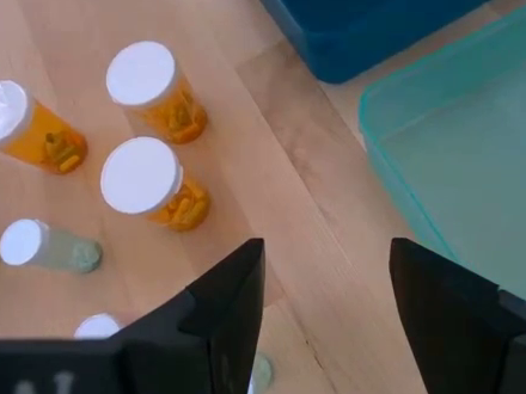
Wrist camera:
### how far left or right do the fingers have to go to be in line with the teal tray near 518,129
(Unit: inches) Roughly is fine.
Right: 5 inches.

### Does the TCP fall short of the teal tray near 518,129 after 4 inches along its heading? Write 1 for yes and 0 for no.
1

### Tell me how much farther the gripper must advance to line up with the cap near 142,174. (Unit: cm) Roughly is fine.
10 centimetres.

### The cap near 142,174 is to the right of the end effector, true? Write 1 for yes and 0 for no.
0

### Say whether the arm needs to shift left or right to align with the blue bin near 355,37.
Right.

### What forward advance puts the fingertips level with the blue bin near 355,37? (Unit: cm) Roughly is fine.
15 centimetres.

